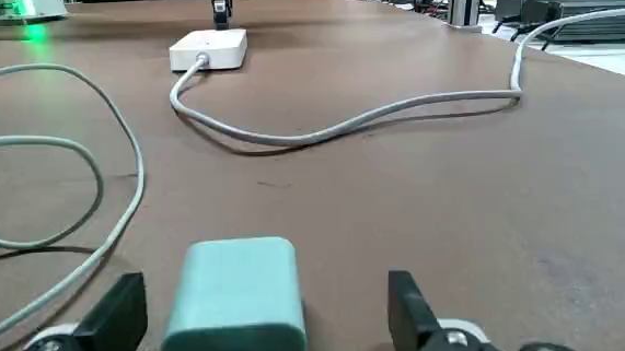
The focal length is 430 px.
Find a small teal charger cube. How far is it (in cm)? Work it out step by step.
Location: (238, 305)
Edge pixels: (172, 312), (301, 312)
Size in the image = 301 - 172 = 129 px
Actual size ≈ 3.9 cm
Depth = focal length × actual size / size in the image = 430 × 3.9 / 129 = 13.0 cm
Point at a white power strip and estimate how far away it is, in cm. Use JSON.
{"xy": [224, 46], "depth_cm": 52.1}
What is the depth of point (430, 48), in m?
0.610
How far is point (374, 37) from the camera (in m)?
0.716
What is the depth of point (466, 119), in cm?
33.8
